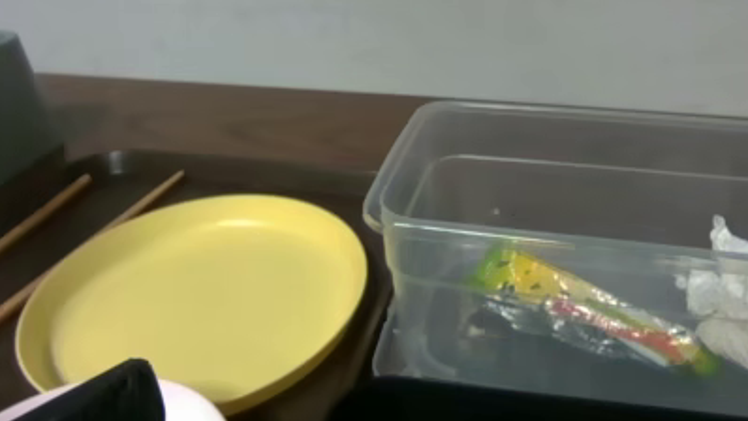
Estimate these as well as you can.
Prompt: What's the distance to the yellow plate from the camera position?
Response: Around 14.2 inches.

Prompt: Give me a length estimate for the wrapper.
Response: Around 4.4 inches.

Prompt: Guess how far the wrapper is from the lens.
Response: Around 11.1 inches.

